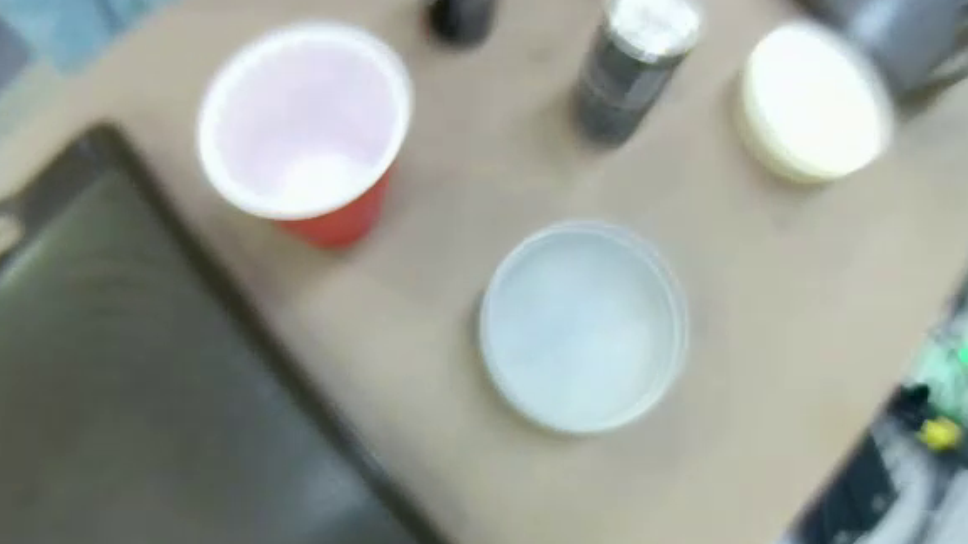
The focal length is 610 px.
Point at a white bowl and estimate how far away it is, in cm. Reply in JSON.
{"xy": [583, 310], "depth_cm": 33.5}
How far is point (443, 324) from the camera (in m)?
0.342
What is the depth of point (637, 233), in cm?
35.4
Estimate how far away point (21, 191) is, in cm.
30.3
